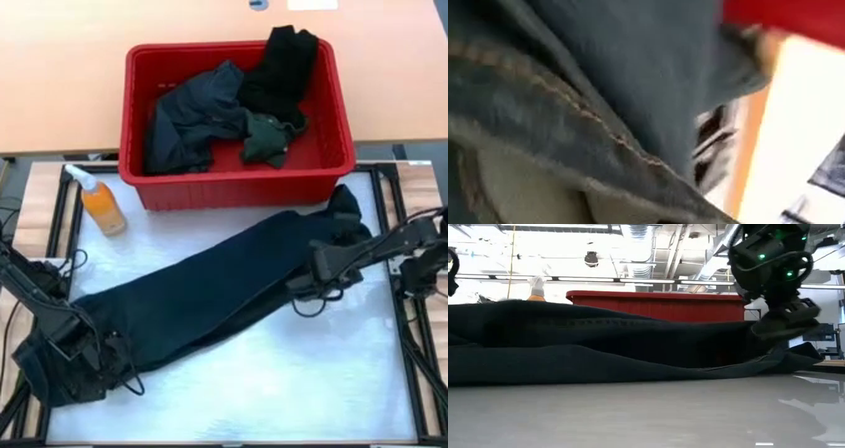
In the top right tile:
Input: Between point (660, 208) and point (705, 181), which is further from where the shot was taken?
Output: point (705, 181)
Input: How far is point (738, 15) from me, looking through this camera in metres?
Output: 0.242
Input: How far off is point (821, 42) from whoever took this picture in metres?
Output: 0.220
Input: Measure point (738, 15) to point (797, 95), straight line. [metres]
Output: 0.410
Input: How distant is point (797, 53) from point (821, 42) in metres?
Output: 0.330
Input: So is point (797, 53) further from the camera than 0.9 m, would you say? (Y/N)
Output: N.
